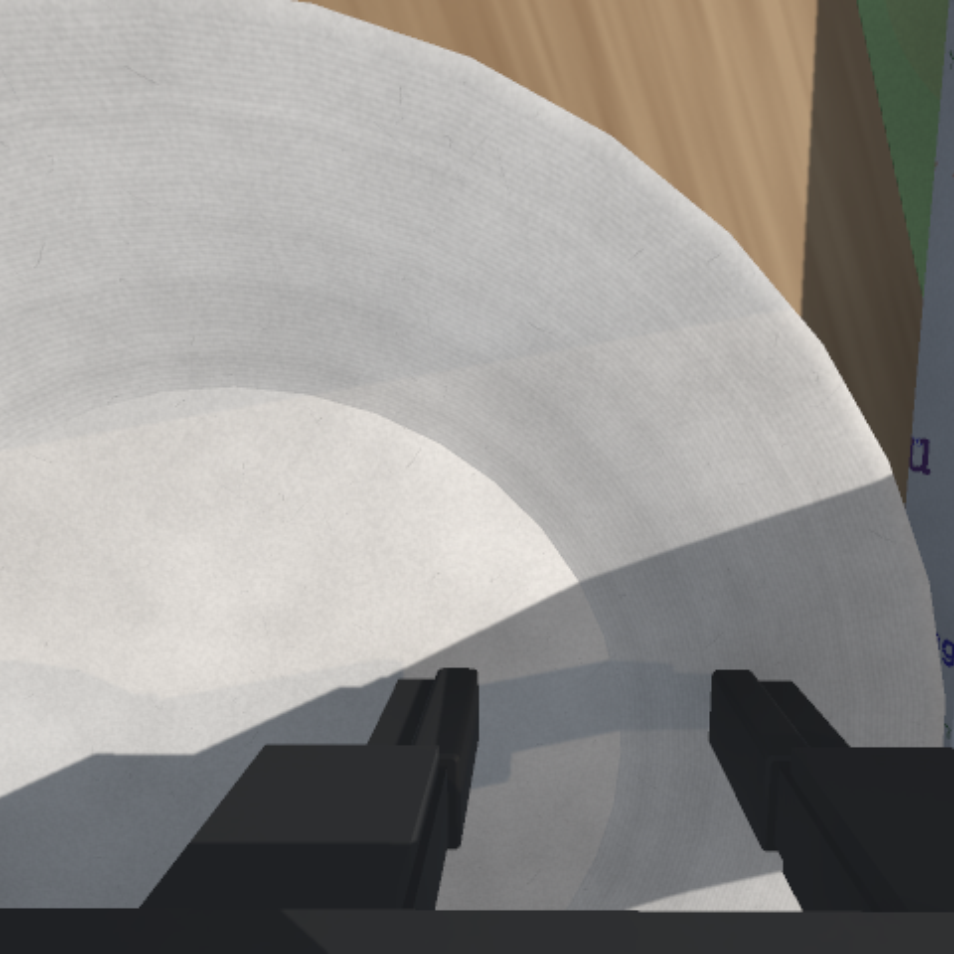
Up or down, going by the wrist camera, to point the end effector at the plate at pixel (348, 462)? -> Up
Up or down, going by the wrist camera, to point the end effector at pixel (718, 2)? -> Up
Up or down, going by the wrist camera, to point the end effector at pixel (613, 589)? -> Up
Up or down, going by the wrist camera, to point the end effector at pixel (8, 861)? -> Down
